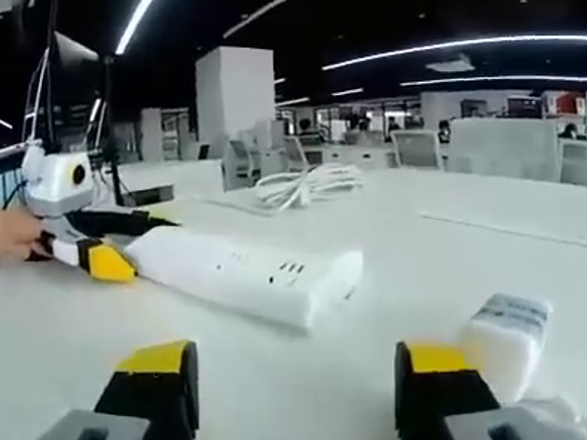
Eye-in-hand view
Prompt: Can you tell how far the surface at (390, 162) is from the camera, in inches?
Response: approximately 101.7 in

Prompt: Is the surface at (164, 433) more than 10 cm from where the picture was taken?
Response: nope

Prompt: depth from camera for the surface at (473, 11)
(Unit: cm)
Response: approximately 280.0 cm

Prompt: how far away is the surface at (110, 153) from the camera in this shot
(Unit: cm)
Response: approximately 142.7 cm

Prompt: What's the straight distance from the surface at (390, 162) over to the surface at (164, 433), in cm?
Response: approximately 272.1 cm

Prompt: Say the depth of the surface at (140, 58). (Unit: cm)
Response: approximately 425.1 cm

